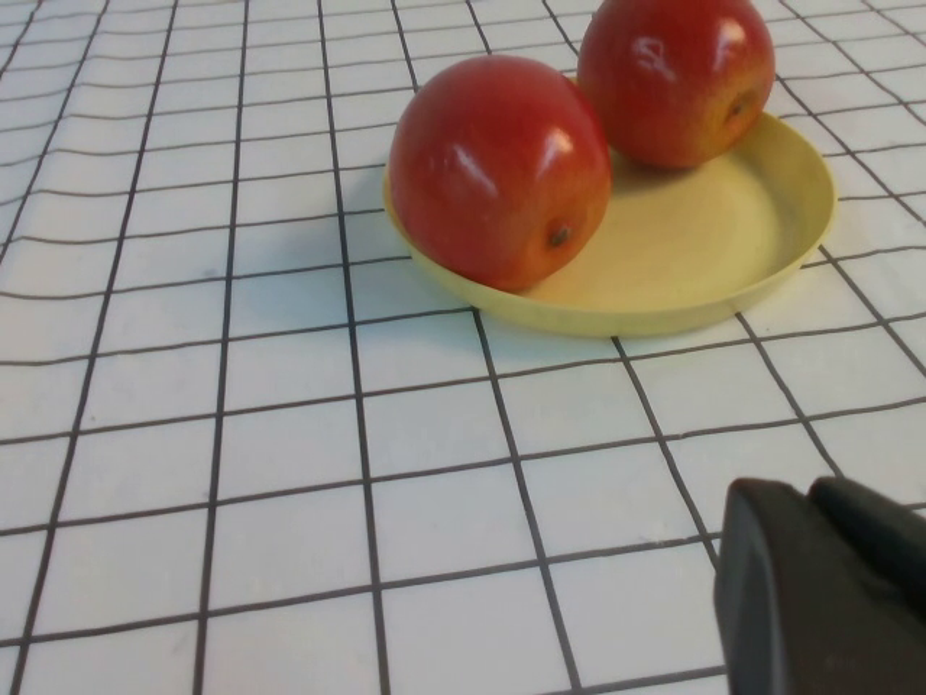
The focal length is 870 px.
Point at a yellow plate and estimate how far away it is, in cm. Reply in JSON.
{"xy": [689, 246], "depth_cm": 34.5}
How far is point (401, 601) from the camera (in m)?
0.237
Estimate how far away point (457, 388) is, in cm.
29.5
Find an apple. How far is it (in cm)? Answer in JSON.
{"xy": [499, 158], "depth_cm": 27.9}
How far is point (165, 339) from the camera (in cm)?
32.2
